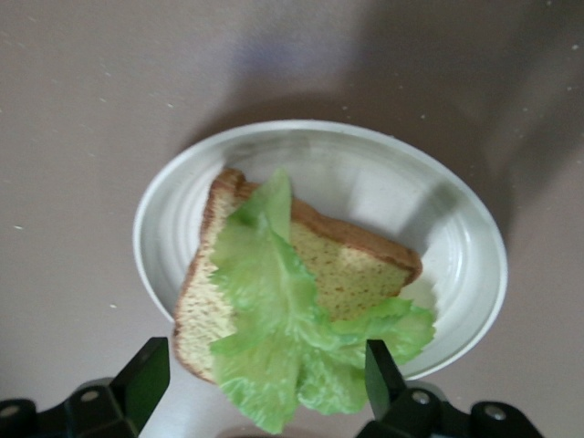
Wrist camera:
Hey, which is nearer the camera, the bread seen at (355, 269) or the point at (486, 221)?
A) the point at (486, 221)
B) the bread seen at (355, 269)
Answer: A)
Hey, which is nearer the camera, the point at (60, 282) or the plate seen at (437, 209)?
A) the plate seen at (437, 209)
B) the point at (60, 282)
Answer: A)
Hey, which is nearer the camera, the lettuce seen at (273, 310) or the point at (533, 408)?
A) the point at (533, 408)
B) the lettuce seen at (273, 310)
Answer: B)
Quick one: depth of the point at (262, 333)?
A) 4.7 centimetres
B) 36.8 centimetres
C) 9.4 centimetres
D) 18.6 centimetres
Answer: D)
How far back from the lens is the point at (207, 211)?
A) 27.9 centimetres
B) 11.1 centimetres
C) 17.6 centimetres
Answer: C)
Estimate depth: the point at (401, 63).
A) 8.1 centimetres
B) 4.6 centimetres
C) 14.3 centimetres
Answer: C)
